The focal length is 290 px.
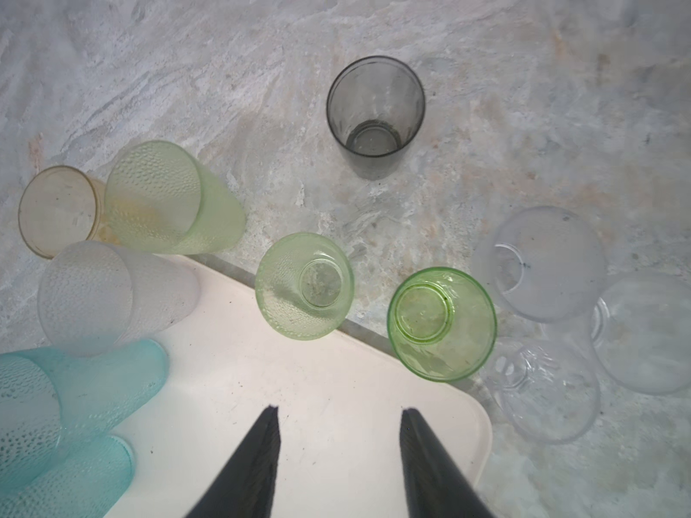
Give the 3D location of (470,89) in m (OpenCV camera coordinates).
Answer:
(0.123, -0.158, 0.290)

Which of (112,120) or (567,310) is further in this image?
(112,120)

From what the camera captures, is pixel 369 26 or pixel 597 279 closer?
pixel 597 279

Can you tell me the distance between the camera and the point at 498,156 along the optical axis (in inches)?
11.16

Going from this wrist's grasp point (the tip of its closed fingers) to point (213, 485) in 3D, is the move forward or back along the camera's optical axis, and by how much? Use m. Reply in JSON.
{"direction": "back", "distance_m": 0.031}

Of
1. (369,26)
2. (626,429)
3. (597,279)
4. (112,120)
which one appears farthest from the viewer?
(112,120)

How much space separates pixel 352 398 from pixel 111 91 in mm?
413

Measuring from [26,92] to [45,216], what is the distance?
0.689 ft

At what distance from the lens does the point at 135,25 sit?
33.0 centimetres

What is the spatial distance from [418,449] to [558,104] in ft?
1.091

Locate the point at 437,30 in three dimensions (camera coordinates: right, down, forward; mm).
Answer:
(93, -218, 297)

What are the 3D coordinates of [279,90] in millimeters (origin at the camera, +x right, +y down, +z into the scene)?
(-71, -169, 308)

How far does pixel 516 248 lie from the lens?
201 millimetres

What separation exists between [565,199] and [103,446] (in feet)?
1.607

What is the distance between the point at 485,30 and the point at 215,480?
15.17 inches

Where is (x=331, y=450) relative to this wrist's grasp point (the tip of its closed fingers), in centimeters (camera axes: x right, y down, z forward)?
(-1.1, 11.9, 18.0)

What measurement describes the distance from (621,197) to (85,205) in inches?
18.54

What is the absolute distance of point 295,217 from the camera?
0.976 ft

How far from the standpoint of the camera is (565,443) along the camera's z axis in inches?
10.20

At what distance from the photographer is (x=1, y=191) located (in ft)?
1.089

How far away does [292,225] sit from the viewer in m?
0.297

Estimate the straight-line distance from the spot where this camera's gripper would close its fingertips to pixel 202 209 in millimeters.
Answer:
168

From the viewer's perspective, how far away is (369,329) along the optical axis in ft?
0.929

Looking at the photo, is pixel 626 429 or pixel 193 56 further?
pixel 193 56

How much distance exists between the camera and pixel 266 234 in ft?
0.982

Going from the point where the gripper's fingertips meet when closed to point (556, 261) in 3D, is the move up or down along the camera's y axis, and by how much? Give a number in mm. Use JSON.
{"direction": "up", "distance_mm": 49}

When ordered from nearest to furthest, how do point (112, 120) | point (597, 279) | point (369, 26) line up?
point (597, 279) < point (369, 26) < point (112, 120)
